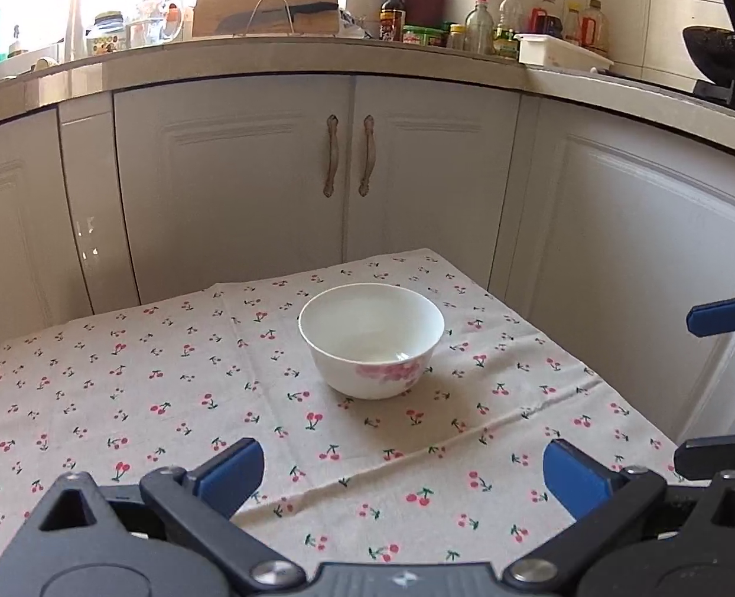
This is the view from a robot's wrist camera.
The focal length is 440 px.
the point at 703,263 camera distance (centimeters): 53.8
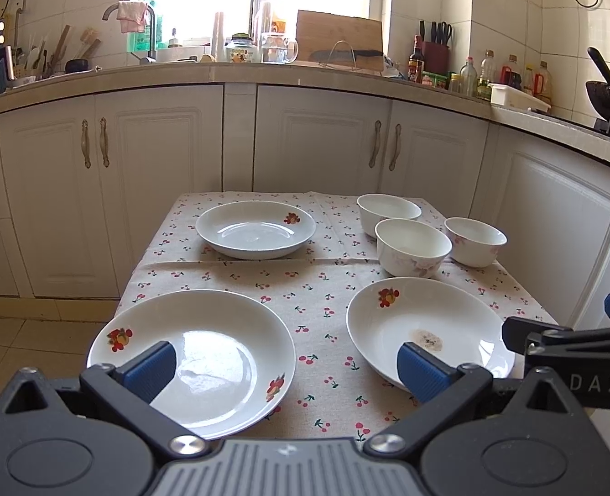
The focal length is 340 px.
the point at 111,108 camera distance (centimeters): 76.1
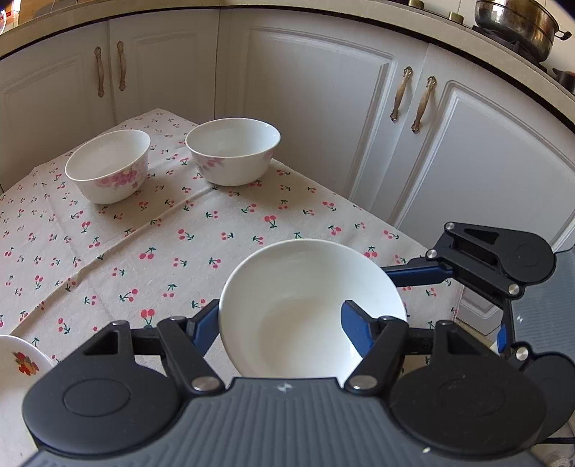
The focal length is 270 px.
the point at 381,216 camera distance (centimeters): 71.8
